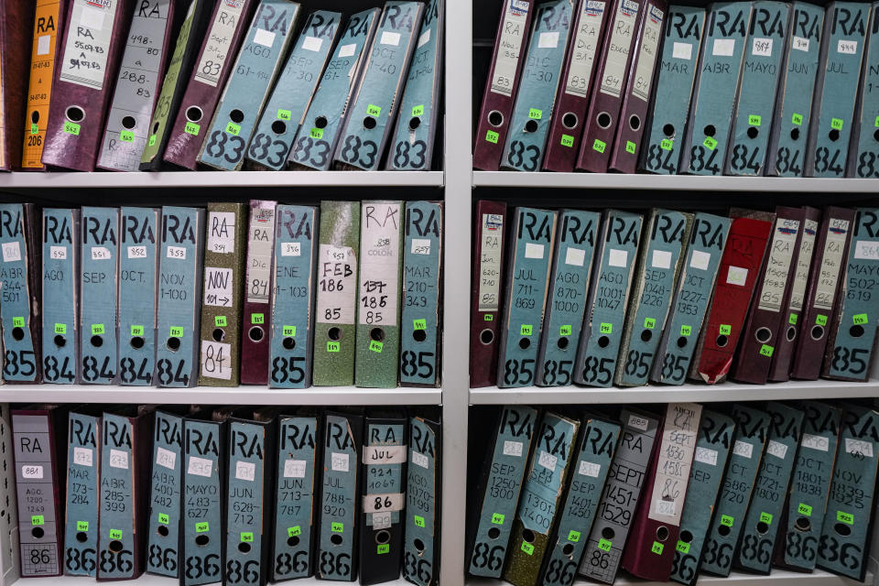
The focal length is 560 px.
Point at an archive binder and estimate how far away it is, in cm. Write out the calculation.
Pixel: (420, 295)
Opposite edges: (418, 385), (424, 201)
Size in pixels = sqrt((424 - 418)^2 + (385 - 201)^2) = 184 px
Physical size: about 31.8 cm
Distance = focal length * physical size / size in pixels = 560 * 31.8 / 184 = 96.8 cm
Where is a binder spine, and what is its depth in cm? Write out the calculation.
Pixel: (257, 291)
Opposite edges: (252, 382), (265, 200)
Size in pixels = sqrt((265 - 252)^2 + (382 - 200)^2) = 182 px
Physical size: about 31.9 cm
Distance = focal length * physical size / size in pixels = 560 * 31.9 / 182 = 98.2 cm
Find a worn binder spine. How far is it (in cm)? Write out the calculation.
Pixel: (293, 298)
Opposite edges: (287, 386), (297, 207)
Size in pixels = sqrt((297 - 287)^2 + (386 - 207)^2) = 179 px
Physical size: about 31.3 cm
Distance = focal length * physical size / size in pixels = 560 * 31.3 / 179 = 97.9 cm
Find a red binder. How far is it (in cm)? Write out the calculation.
Pixel: (486, 292)
Opposite edges: (481, 385), (492, 202)
Size in pixels = sqrt((492 - 481)^2 + (385 - 202)^2) = 183 px
Physical size: about 32.0 cm
Distance = focal length * physical size / size in pixels = 560 * 32.0 / 183 = 97.9 cm
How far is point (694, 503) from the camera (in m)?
1.037
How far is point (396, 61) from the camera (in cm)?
96.9
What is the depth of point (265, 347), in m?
0.988
